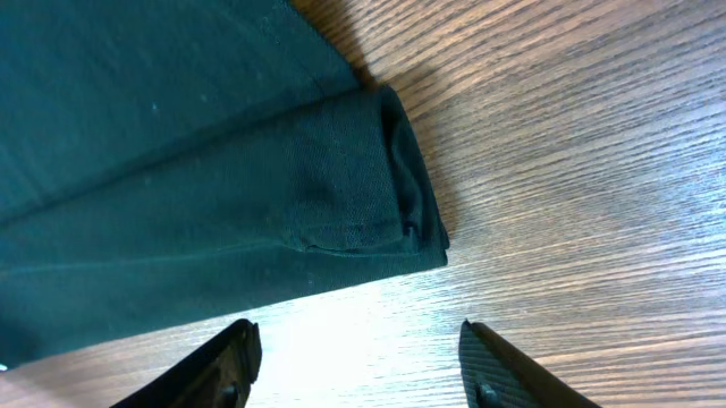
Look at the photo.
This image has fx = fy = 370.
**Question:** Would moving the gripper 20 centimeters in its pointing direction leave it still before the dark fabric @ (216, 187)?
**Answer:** no

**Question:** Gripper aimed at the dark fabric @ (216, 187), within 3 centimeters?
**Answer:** no

